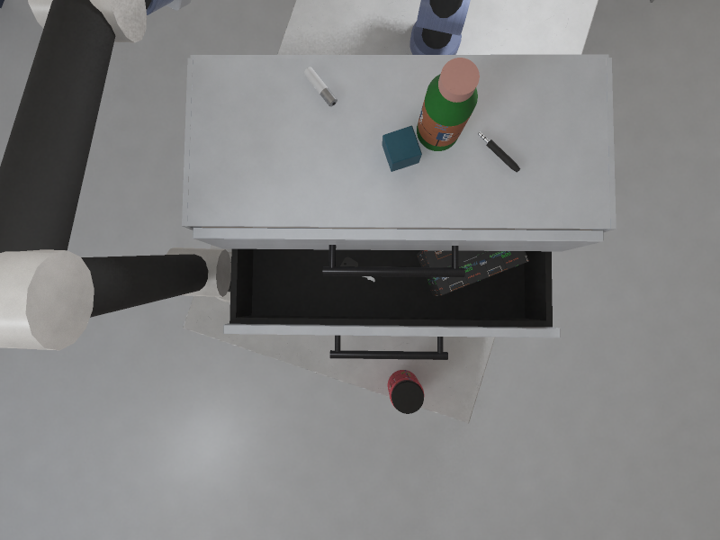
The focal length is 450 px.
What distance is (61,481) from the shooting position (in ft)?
5.654

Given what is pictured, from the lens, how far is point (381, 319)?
1.916ft

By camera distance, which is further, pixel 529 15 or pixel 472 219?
pixel 529 15

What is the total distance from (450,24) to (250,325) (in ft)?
2.041

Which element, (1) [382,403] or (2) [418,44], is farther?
(1) [382,403]

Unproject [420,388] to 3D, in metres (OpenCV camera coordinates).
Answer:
(0.104, 0.202, 0.768)

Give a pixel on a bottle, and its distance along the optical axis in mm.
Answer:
(448, 104), 366 mm

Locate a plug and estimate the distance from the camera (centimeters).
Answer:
(500, 153), 45.1 centimeters

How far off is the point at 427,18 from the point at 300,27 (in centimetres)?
28.6

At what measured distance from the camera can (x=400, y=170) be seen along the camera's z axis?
1.506ft

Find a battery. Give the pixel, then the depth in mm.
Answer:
(320, 86), 456 mm

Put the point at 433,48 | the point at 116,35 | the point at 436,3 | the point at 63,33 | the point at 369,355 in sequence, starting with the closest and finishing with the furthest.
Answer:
1. the point at 63,33
2. the point at 116,35
3. the point at 369,355
4. the point at 436,3
5. the point at 433,48

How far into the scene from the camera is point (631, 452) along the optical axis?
1688 mm

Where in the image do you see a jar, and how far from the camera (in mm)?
(405,391), 767 mm

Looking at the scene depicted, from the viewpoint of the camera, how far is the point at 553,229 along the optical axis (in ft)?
1.501

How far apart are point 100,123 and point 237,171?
1.702 m

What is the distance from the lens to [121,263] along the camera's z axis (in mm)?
454

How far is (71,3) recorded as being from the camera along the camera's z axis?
0.419 meters

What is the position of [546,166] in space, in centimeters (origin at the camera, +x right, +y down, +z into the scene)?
(19.0, -10.6, 45.6)

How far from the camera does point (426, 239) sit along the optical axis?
46.2cm

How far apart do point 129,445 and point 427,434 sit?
114.7 cm
